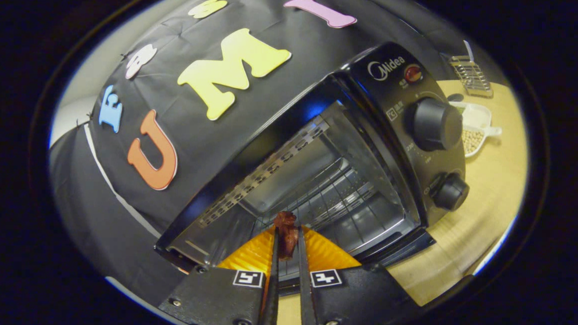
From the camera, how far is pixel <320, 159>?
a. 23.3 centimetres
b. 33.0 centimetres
b
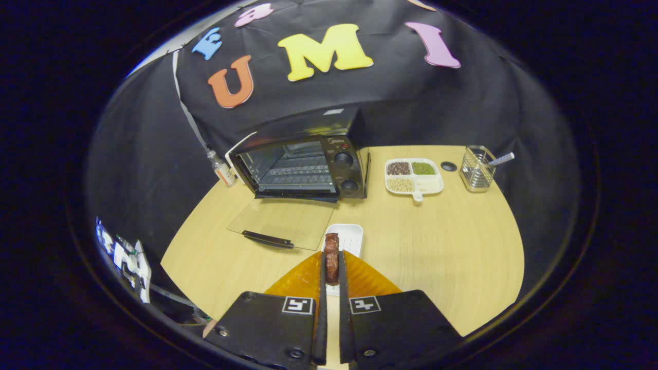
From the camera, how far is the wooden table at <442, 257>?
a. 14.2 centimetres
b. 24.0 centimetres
b
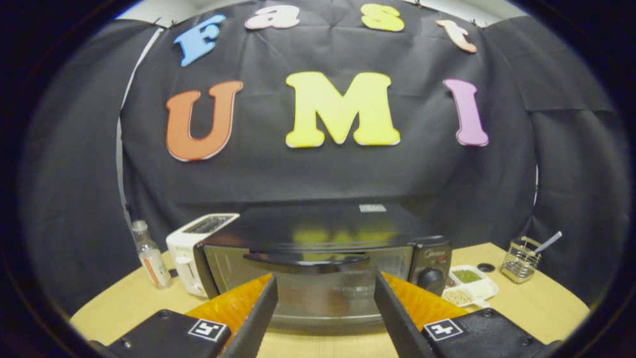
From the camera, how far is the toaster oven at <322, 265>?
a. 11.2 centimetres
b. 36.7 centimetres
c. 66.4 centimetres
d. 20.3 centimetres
d
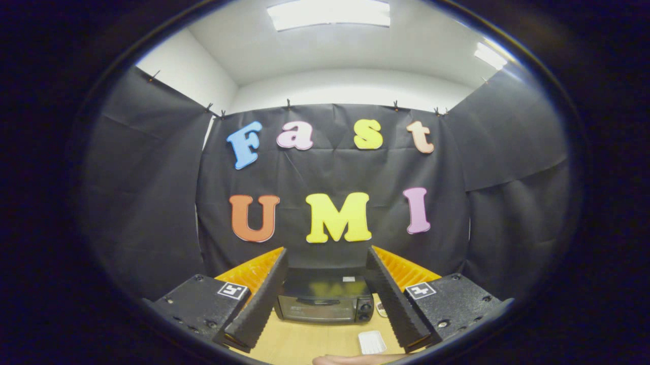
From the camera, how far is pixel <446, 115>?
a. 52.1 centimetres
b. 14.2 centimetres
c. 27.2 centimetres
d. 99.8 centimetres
d
